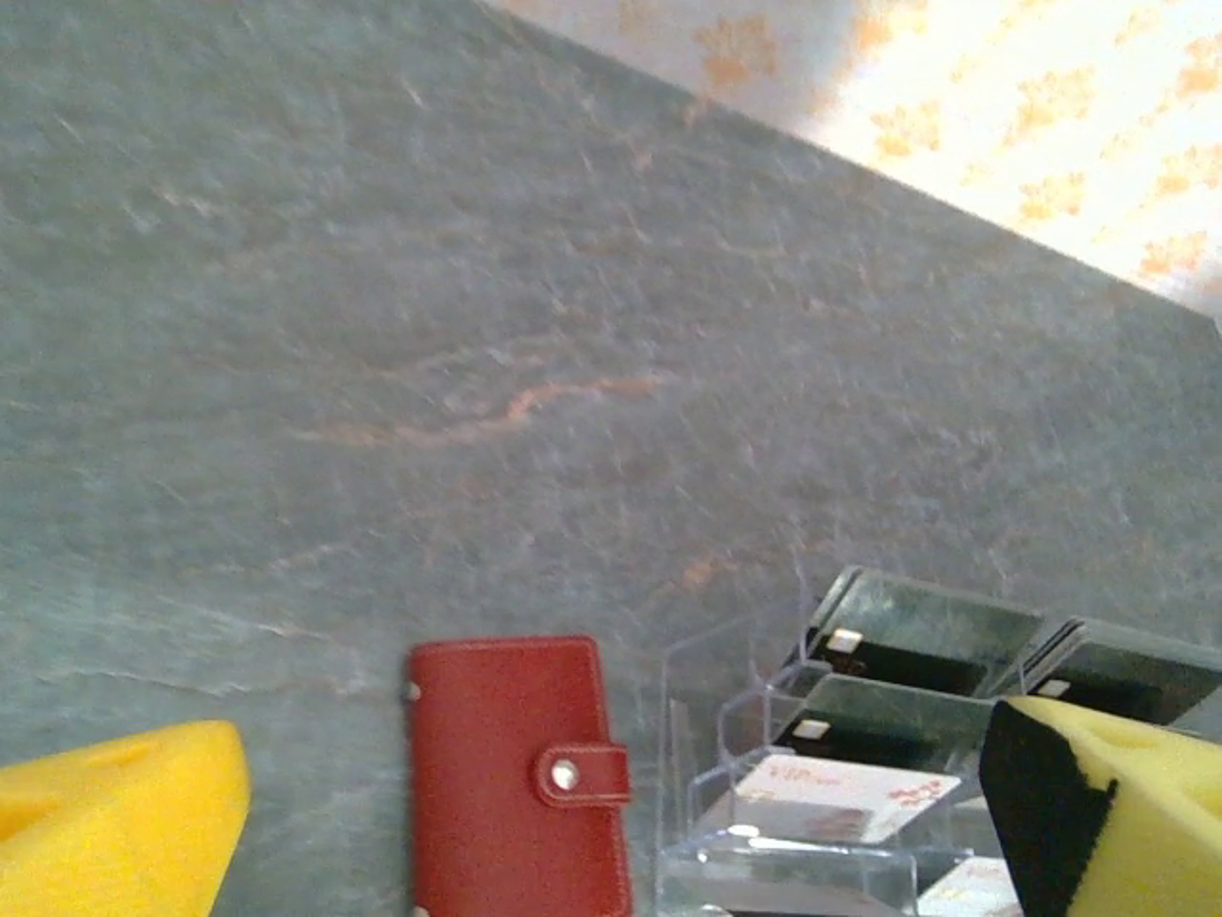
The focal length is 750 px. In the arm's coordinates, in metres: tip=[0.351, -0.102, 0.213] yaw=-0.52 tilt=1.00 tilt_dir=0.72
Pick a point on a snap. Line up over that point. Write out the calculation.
Snap: at (568, 774)
Where the gripper would land: (357, 801)
Gap right in the picture ≈ 0.070 m
Gap up in the picture ≈ 0.010 m
Picture right, in the arm's axes = (cos(yaw), sin(yaw)) = (cos(-0.52), sin(-0.52)) = (0.868, -0.497)
Picture up, in the arm's axes = (-sin(yaw), cos(yaw)) = (0.497, 0.868)
Move = gap right × picture right + gap up × picture up = 0.070 × (0.868, -0.497) + 0.010 × (0.497, 0.868) = (0.066, -0.026) m
Goal = tip + move = (0.351, -0.102) + (0.066, -0.026) = (0.417, -0.128) m
Length of the move = √(0.066² + (-0.026)²) = 0.071 m
Lined up already (within 0.02 m)? 0.071 ≥ 0.02, so no
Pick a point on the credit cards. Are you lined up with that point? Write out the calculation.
Credit cards: at (841, 788)
Where the gripper would land: (357, 801)
Gap right in the picture ≈ 0.159 m
Gap up in the picture ≈ 0.004 m
Picture right, in the arm's axes = (cos(yaw), sin(yaw)) = (cos(-0.52), sin(-0.52)) = (0.868, -0.497)
Picture up, in the arm's axes = (-sin(yaw), cos(yaw)) = (0.497, 0.868)
Move = gap right × picture right + gap up × picture up = 0.159 × (0.868, -0.497) + 0.004 × (0.497, 0.868) = (0.140, -0.076) m
Goal = tip + move = (0.351, -0.102) + (0.140, -0.076) = (0.491, -0.178) m
Length of the move = √(0.140² + (-0.076)²) = 0.159 m
Lined up (within 0.02 m)? 0.159 ≥ 0.02, so no
